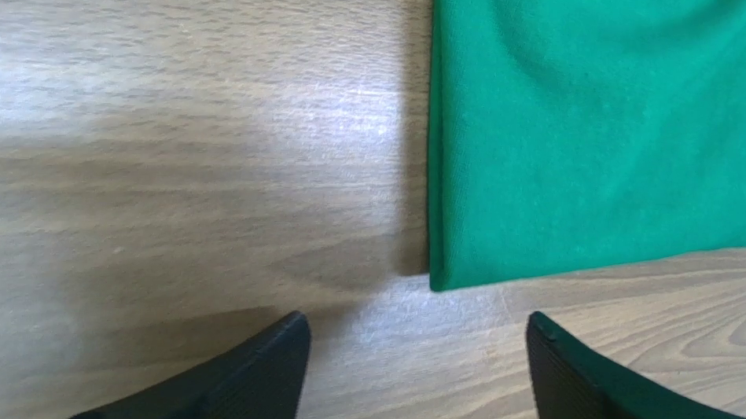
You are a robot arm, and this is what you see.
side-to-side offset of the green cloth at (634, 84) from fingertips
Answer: 7.9 cm right
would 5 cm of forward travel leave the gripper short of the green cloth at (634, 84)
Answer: yep
